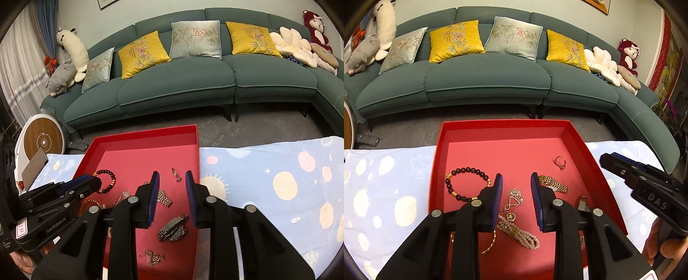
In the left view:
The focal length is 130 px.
Relative to the camera, point (x=144, y=122) sits at a depth of 42.9 in.
In the comparison between point (x=86, y=42) and point (x=254, y=191), the closer to the camera is point (x=254, y=191).
The estimated distance from the silver watch at (x=173, y=228) to point (x=246, y=82) is 27.5 in.
